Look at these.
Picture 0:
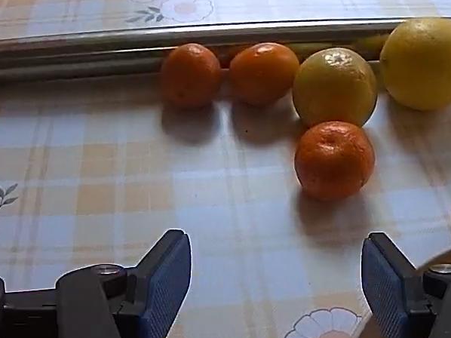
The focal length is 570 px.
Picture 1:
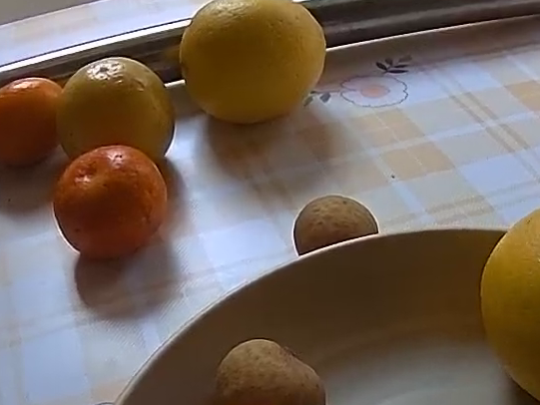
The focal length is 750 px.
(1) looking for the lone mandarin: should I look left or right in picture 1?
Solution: left
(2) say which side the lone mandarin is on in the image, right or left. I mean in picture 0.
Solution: right
